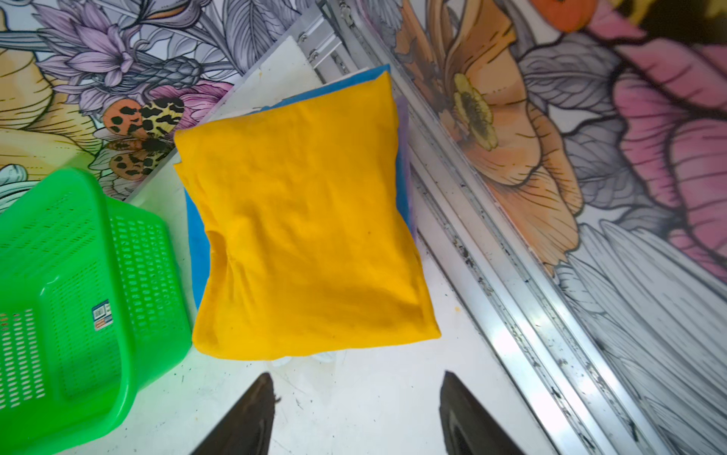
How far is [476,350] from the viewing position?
0.23m

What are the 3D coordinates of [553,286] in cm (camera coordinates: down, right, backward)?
(4.3, 19.6, -25.4)

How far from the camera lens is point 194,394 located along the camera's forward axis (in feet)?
1.08

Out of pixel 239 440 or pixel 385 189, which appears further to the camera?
pixel 385 189

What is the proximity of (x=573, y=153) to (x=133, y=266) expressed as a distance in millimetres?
393

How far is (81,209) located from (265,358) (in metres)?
0.31

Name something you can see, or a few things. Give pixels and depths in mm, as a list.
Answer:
- green perforated basket (78,276): 405 mm
- aluminium frame rail (491,243): 271 mm
- folded mustard-yellow t-shirt (307,236): 211 mm
- folded bright blue t-shirt (199,252): 281 mm

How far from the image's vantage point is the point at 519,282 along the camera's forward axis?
0.855 ft

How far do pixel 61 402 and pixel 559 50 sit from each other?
0.70 metres

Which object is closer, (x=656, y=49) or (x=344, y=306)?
(x=656, y=49)

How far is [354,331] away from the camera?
0.20 m

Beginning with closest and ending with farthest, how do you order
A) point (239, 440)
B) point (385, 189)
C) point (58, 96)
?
1. point (239, 440)
2. point (385, 189)
3. point (58, 96)

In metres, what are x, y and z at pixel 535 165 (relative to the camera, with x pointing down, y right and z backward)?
(-0.047, 0.119, -0.169)

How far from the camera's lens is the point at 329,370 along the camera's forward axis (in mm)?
275

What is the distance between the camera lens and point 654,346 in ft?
0.53

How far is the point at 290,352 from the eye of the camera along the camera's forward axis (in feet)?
0.69

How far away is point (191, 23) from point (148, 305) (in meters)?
0.29

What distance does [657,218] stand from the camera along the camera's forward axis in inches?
4.22
